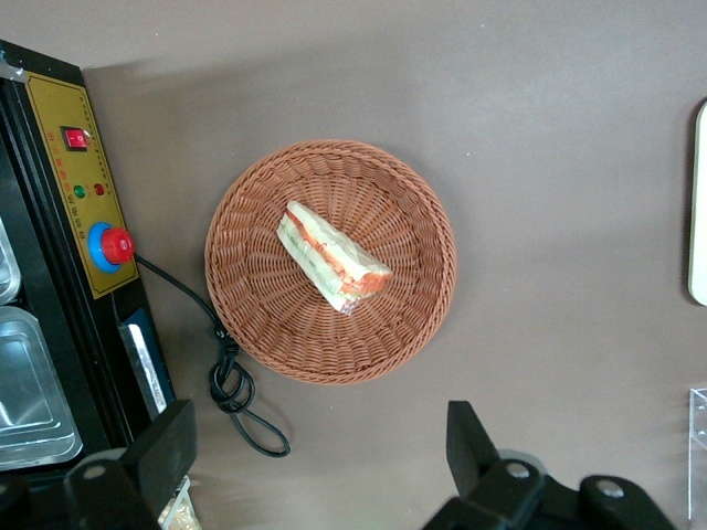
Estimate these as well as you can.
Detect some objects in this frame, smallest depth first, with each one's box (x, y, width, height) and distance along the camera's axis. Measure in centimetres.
1. wrapped sandwich: [277, 201, 115, 114], 42.9 cm
2. clear plastic container: [0, 219, 21, 86], 43.3 cm
3. clear plastic container: [0, 306, 82, 164], 48.7 cm
4. round wicker basket: [205, 140, 251, 244], 55.4 cm

